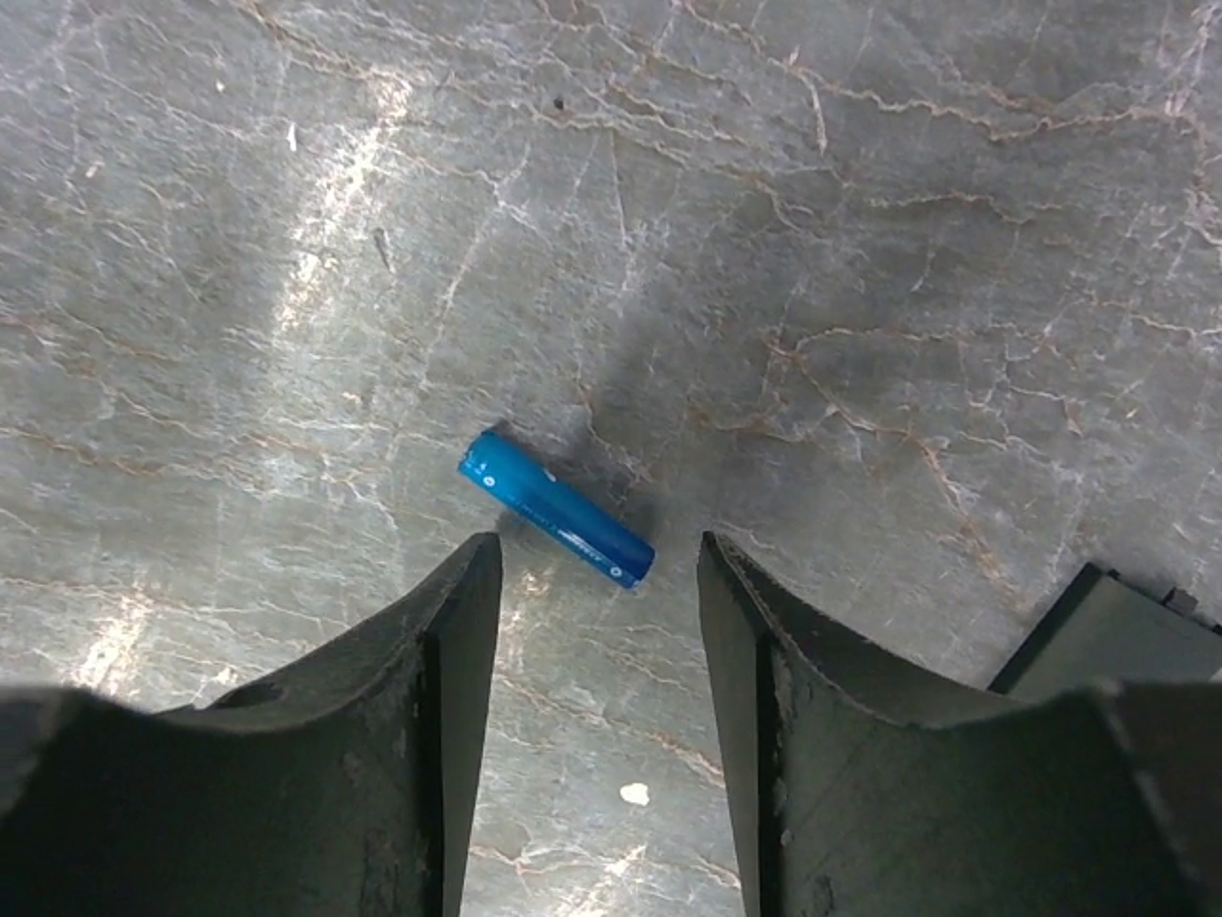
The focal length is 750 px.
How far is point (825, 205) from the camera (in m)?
0.136
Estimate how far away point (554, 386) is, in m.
0.146
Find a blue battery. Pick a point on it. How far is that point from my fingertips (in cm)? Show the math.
Where the fingertips would meet: at (596, 551), depth ≈ 14.9 cm
Blue battery: at (493, 463), depth ≈ 14.2 cm
Ahead = object depth - fingertip depth = 14.2 - 14.9 = -0.7 cm
Right of the fingertips ≈ -1.9 cm
Down from the fingertips ≈ -1.8 cm
Distance = √(ahead² + right² + down²) = √((-0.7)² + (-1.9)² + (-1.8)²) = 2.7 cm
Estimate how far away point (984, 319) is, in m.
0.142
